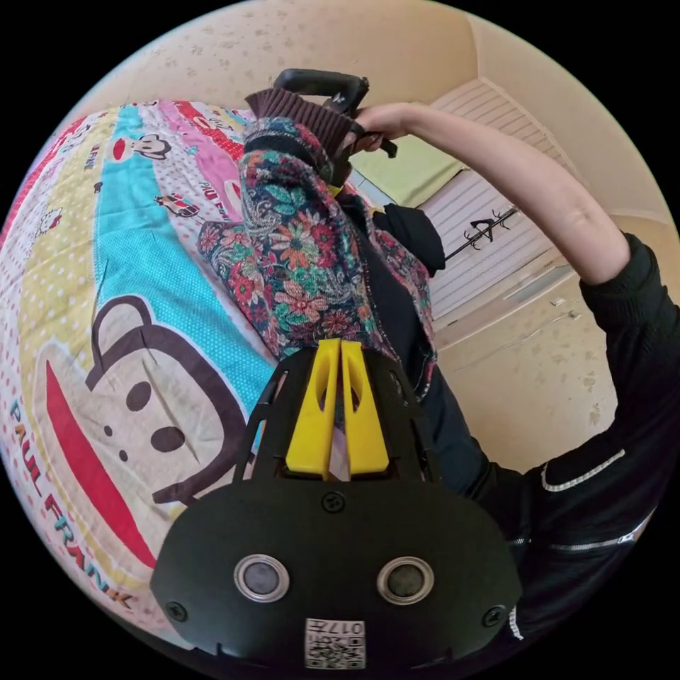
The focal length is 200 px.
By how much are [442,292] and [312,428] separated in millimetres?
3078

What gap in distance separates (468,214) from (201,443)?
3005 millimetres

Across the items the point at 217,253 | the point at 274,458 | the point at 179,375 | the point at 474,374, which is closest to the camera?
the point at 274,458

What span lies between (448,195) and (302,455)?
294.0cm

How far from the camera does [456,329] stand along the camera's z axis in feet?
7.857

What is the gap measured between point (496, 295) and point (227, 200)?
9.794ft

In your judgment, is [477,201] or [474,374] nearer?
[474,374]

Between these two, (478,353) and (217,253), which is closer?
(217,253)

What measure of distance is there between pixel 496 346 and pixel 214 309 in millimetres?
1837

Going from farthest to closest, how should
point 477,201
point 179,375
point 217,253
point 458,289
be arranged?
point 458,289 > point 477,201 > point 217,253 > point 179,375

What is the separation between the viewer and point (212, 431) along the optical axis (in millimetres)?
133

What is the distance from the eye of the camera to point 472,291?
2.442 metres

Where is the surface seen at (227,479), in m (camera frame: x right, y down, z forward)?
(-0.089, 0.101, 0.117)

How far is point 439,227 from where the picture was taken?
7.006 feet

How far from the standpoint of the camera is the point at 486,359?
1.375m

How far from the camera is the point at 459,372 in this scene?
1524 mm

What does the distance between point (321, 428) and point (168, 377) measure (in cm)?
14.8

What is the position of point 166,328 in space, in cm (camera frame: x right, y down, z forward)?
(-15.6, -1.7, 13.3)

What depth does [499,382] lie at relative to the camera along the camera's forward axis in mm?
1089

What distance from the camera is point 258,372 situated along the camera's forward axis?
0.177 metres

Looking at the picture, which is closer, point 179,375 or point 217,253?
point 179,375

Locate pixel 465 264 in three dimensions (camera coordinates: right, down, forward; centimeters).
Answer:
(162.1, -110.9, 225.5)

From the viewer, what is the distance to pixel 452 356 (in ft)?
5.916
